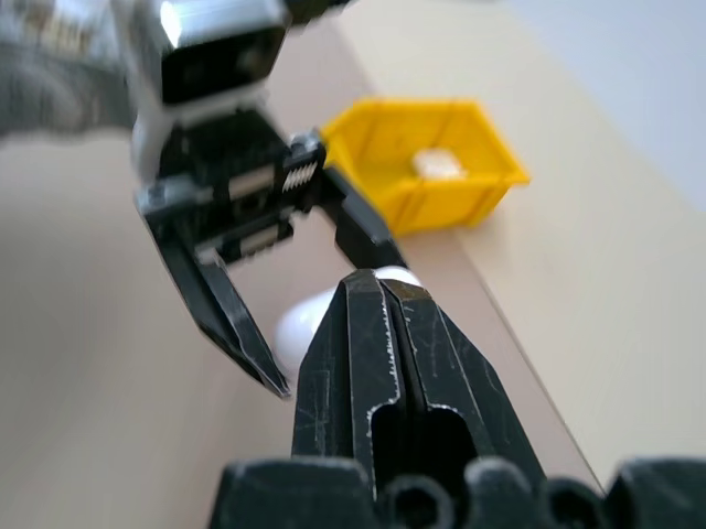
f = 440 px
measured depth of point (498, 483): 5.0 cm
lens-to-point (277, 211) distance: 20.0 cm
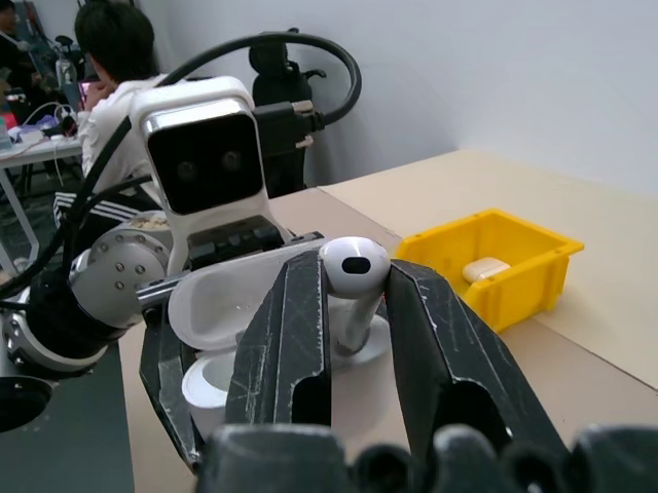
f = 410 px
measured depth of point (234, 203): 16.4 cm
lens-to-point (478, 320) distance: 7.0 cm
